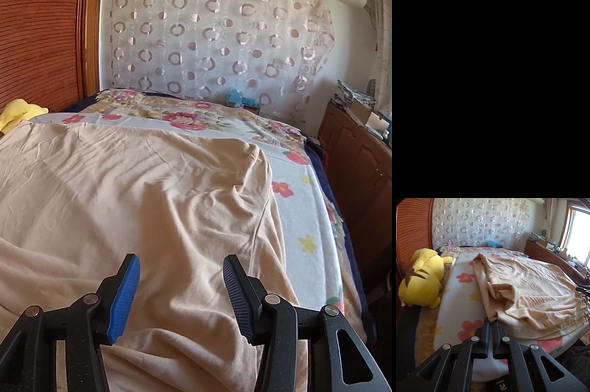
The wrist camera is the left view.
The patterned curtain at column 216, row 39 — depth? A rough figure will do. 151 centimeters.
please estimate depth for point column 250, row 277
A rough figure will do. Maybe 9 centimeters.
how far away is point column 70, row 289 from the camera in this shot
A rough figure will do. That's 12 centimeters.
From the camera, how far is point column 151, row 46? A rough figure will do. Maybe 162 centimeters.
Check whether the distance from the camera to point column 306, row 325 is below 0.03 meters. no
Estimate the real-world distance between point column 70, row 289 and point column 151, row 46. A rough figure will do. About 219 centimeters apart.
